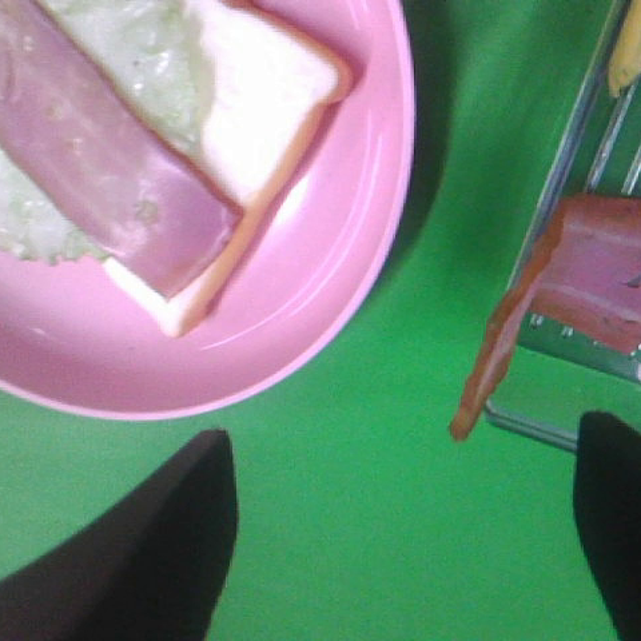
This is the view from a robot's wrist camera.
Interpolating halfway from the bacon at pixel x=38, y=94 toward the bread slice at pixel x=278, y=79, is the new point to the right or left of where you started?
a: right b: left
a: right
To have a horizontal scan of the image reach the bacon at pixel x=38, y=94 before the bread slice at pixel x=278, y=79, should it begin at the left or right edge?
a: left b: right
a: left
